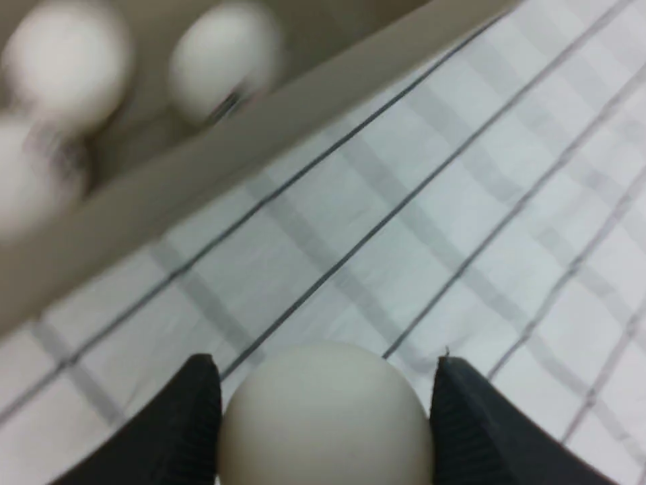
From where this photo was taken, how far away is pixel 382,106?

Around 26.4 cm.

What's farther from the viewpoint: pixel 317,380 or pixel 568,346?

Pixel 568,346 lies farther out.

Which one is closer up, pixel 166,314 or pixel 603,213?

Pixel 166,314, I think.

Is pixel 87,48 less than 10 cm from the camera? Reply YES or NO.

NO.

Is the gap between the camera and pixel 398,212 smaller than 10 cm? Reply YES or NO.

NO.

